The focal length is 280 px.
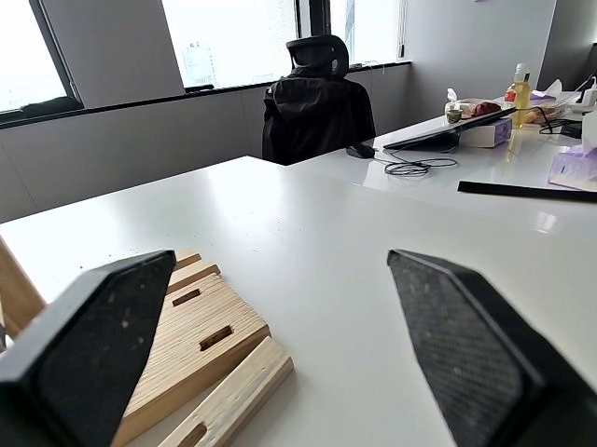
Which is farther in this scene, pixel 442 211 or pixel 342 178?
pixel 342 178

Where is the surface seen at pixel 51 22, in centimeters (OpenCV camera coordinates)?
(-94.2, -86.8, 109.1)

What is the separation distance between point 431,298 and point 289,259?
370 millimetres

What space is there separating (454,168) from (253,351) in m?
0.691

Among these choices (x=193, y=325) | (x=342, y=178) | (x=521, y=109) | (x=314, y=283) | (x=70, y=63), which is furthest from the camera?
(x=70, y=63)

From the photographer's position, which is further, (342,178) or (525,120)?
(525,120)

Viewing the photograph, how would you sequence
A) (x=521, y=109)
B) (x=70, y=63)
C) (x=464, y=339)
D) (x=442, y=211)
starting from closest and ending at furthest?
(x=464, y=339) → (x=442, y=211) → (x=521, y=109) → (x=70, y=63)

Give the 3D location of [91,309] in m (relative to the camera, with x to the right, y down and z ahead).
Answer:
(-0.043, 0.015, 0.062)

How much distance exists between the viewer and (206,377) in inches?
10.54

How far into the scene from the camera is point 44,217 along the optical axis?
0.735 m

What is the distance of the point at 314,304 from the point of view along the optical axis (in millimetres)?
350

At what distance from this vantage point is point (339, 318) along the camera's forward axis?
12.85 inches

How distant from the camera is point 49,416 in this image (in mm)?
50

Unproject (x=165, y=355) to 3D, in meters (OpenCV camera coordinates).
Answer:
(-0.122, 0.113, 0.280)

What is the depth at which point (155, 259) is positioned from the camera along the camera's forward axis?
0.088 metres

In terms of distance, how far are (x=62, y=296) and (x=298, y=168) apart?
83.7 centimetres

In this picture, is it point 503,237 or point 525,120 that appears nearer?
point 503,237

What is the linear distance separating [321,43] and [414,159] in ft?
1.805

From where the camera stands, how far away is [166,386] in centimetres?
24.9

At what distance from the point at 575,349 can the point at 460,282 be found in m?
0.312

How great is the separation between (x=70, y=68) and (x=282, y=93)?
908 mm

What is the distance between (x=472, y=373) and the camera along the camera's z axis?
6.0 centimetres

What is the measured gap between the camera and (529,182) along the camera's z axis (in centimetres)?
58.4
